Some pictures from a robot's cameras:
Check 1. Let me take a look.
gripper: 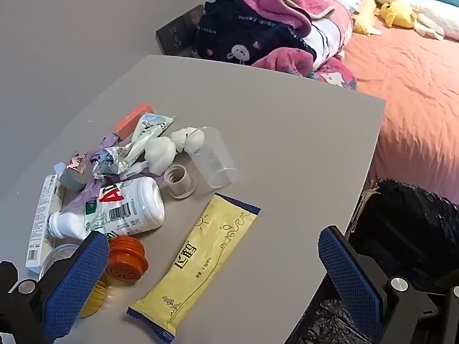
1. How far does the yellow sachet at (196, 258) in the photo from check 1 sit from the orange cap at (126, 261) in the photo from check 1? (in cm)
The actual distance between the orange cap at (126, 261) in the photo from check 1 and the yellow sachet at (196, 258) in the photo from check 1 is close to 6.1 centimeters.
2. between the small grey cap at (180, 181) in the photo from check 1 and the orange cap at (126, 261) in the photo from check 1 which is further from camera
Of the small grey cap at (180, 181) in the photo from check 1 and the orange cap at (126, 261) in the photo from check 1, the one with the larger depth is the small grey cap.
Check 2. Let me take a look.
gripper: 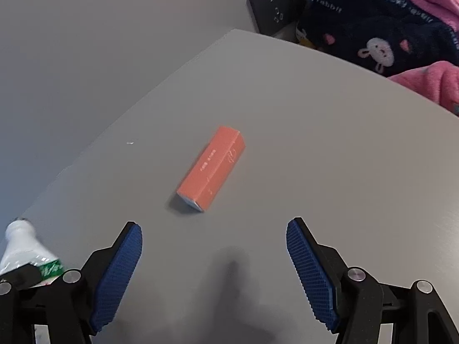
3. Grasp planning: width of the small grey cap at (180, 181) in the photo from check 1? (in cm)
Edge to edge, the small grey cap at (180, 181) in the photo from check 1 spans 3.7 centimeters.
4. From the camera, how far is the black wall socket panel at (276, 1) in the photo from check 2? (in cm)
Seen from the camera, the black wall socket panel at (276, 1) in the photo from check 2 lies at a depth of 34.2 centimeters.
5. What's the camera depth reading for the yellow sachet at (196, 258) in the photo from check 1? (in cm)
The yellow sachet at (196, 258) in the photo from check 1 has a depth from the camera of 20.6 centimeters.
